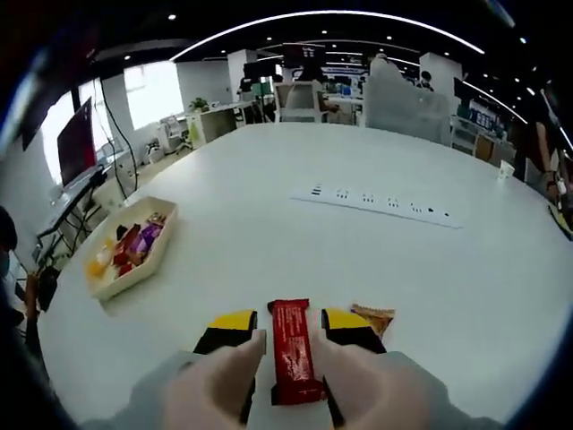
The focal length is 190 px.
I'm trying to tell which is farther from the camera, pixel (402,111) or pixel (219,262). Pixel (402,111).
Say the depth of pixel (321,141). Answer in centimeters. 54.0 cm.
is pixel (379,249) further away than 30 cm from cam No.
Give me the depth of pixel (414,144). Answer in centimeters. 54.1 cm.
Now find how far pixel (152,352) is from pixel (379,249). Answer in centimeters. 27.4 cm.
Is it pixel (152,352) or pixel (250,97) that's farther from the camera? Pixel (250,97).
